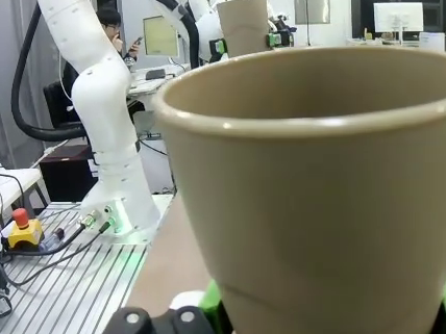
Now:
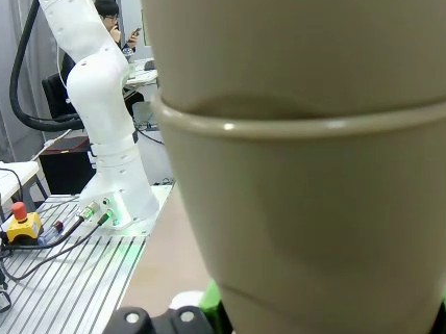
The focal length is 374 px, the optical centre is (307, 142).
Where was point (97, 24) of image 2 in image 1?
[100, 34]
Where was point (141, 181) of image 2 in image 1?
[142, 190]
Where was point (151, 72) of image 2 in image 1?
[152, 81]
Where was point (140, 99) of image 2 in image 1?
[140, 108]
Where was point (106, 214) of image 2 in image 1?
[108, 222]
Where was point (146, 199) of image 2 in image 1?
[147, 208]
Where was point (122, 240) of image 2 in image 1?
[123, 248]
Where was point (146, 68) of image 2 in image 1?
[147, 77]
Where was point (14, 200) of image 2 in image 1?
[14, 206]
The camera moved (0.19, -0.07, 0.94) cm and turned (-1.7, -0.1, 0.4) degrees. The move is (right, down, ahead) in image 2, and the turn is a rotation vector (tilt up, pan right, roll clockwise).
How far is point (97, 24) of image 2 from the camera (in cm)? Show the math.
Same point in image 1: (100, 34)
Lens distortion: too large to triangulate
Estimated depth ≈ 67.0 cm
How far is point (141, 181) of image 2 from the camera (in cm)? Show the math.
Same point in image 1: (142, 190)
Lens distortion: too large to triangulate
Estimated depth ≈ 81.1 cm
